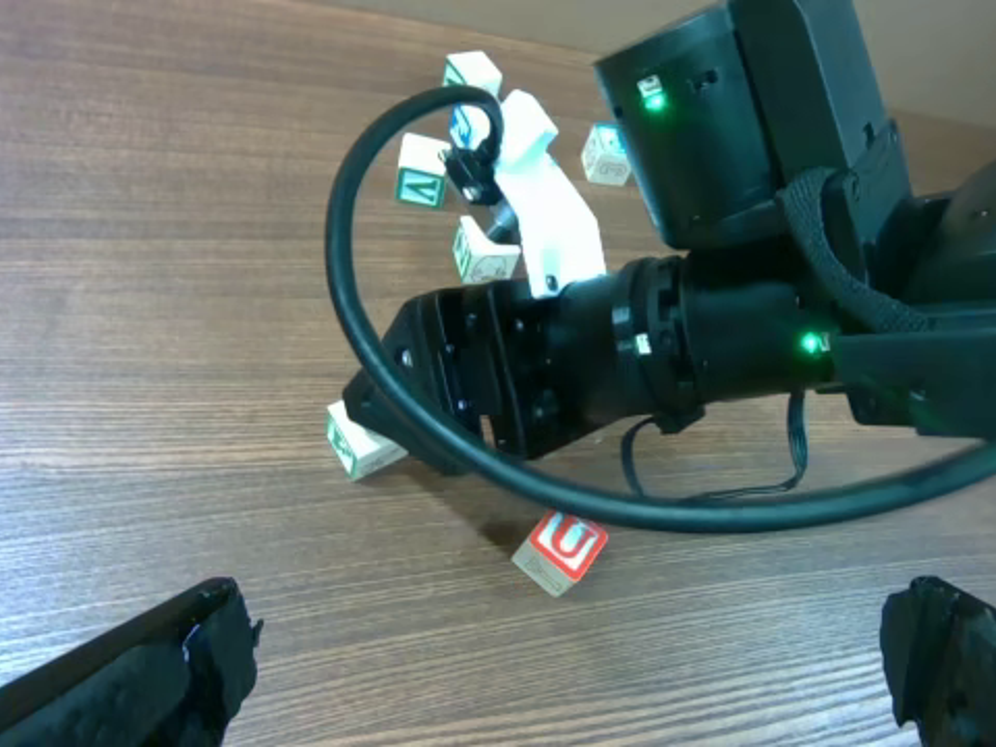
How big is the gap between the gripper tips and the red-printed cube, in meters?
0.218
